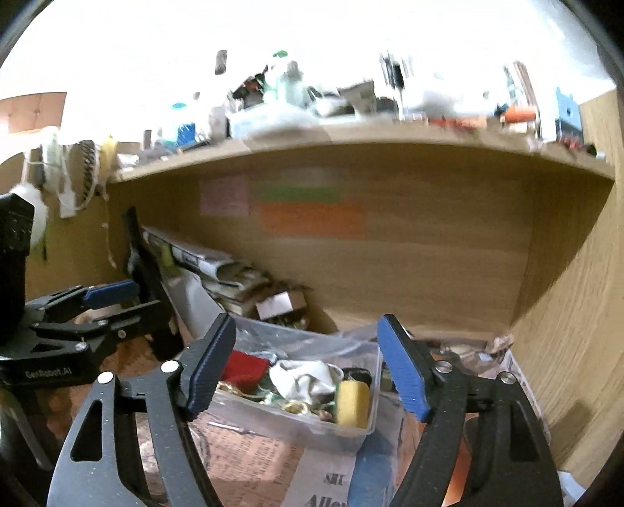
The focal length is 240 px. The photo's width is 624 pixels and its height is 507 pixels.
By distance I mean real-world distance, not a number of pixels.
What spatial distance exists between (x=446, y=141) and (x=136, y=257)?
1.498ft

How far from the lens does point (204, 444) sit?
8.59 inches

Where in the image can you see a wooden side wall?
[577,331]

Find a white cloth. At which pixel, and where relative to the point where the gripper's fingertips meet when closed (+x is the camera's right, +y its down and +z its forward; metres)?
(308, 378), offset (0.001, 0.108, 0.136)

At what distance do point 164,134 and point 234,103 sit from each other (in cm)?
18.4

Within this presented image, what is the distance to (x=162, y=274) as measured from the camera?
0.390m

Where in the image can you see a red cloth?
[243,366]

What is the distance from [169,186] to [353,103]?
0.526 meters

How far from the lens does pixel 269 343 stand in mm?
406

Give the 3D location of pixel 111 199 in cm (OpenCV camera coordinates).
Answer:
(-39.9, -12.1, 36.4)

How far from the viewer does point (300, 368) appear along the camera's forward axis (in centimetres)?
28.0

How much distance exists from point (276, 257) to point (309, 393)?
0.298 metres

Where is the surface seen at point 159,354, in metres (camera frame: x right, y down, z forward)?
(-0.282, 0.184, 0.374)

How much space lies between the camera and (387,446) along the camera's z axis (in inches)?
8.65

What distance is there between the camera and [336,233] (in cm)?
43.1

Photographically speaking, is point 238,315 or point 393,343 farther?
point 238,315

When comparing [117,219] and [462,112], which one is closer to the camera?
[462,112]

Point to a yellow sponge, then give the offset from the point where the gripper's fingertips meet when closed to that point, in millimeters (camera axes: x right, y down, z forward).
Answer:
[353, 401], offset (47, 111, 84)

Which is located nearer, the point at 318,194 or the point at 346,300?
the point at 318,194

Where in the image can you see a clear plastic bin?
(292, 430)

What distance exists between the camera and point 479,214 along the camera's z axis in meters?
0.321

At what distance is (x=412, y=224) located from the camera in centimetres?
37.4
